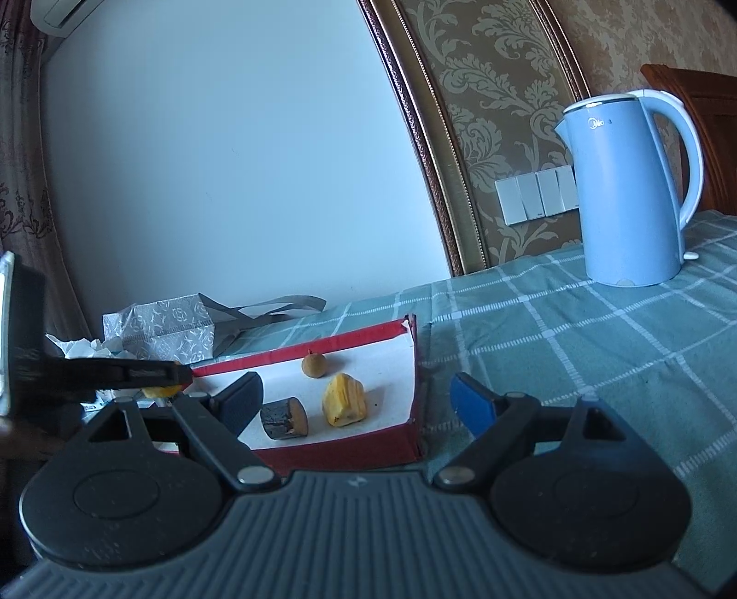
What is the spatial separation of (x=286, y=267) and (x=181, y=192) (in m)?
0.371

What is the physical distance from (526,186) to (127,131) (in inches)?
42.83

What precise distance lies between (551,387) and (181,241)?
91.5 cm

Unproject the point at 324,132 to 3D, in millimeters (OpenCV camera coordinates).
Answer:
(-72, -360, 709)

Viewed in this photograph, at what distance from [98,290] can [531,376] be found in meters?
1.282

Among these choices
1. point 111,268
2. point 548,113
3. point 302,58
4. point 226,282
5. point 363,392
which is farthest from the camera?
point 111,268

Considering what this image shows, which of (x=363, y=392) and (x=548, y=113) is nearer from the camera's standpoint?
(x=363, y=392)

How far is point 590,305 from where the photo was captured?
1.063 ft

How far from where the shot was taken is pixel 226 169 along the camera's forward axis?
777 millimetres

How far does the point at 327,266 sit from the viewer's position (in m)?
0.797

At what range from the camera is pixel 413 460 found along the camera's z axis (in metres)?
0.209

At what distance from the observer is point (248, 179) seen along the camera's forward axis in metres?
0.774

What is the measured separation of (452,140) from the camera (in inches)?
23.19

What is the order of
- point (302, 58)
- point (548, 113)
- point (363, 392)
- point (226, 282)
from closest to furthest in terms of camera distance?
point (363, 392) < point (548, 113) < point (302, 58) < point (226, 282)

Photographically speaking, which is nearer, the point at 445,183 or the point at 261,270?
the point at 445,183

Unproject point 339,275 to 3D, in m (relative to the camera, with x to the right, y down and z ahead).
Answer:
(-0.038, -0.042, 0.797)

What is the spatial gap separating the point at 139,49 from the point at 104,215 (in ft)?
1.846

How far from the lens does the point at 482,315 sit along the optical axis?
1.314 ft

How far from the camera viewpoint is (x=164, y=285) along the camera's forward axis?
2.968 ft

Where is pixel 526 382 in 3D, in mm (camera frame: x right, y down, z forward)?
(140, 73, 251)

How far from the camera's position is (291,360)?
0.415 m

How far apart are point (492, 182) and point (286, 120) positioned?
18.79 inches
